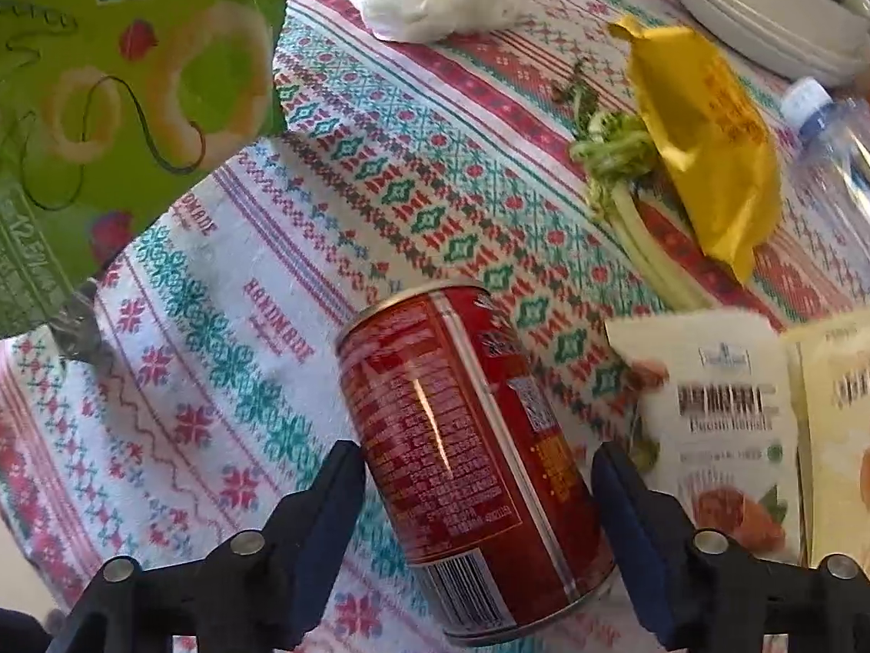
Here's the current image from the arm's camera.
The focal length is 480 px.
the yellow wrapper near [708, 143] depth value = 6 inches
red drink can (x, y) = [470, 451]
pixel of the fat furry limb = not in view
